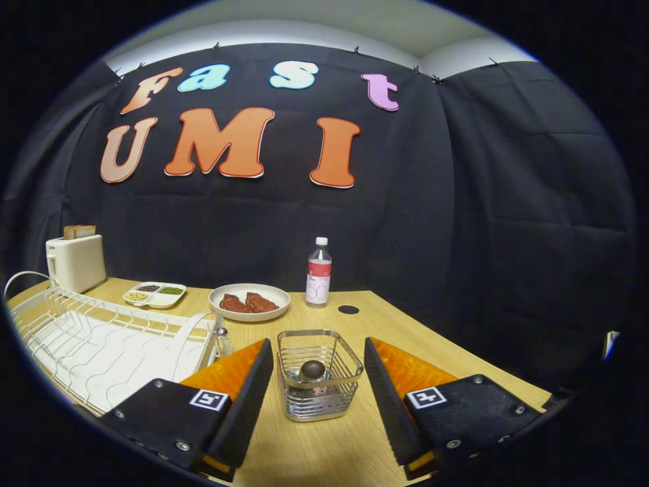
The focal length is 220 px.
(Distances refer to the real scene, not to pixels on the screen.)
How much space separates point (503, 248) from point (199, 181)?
110.8 centimetres

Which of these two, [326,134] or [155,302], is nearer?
[155,302]

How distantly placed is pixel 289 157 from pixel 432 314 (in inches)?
34.33

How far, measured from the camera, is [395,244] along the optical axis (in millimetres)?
781

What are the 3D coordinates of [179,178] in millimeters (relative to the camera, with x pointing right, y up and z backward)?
(-477, 256, -591)

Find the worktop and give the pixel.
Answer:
(338, 447)

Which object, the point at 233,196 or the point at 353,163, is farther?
the point at 353,163

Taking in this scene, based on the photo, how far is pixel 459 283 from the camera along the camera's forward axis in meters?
0.766

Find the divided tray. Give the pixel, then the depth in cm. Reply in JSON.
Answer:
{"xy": [155, 293], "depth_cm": 42.7}

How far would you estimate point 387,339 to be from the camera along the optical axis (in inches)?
14.13

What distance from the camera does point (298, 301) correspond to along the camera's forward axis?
57.2cm

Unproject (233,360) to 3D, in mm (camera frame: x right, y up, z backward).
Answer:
(-55, -81, -108)

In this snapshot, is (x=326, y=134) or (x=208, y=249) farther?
(x=326, y=134)

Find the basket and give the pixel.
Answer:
[318,373]

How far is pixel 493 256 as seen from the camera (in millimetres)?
665

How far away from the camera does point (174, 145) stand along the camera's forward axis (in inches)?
22.43

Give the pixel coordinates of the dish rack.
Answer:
[107, 338]

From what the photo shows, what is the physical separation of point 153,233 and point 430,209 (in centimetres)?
100.8

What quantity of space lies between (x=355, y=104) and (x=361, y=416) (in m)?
1.027

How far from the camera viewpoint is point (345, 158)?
725mm

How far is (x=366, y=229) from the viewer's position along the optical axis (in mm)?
758
